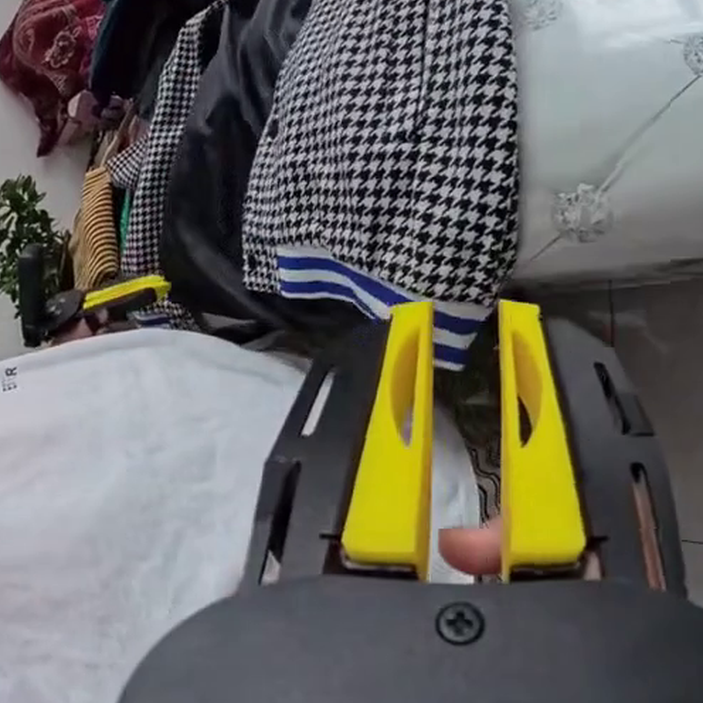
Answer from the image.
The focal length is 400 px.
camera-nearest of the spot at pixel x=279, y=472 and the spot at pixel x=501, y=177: The spot at pixel x=279, y=472.
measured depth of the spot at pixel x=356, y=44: 21.3 cm.
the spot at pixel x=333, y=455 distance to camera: 8.0 cm.
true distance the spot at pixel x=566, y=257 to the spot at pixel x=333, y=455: 14.6 cm.
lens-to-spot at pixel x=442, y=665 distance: 4.2 cm.
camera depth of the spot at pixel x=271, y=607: 5.2 cm.
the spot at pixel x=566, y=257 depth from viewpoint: 16.2 cm.
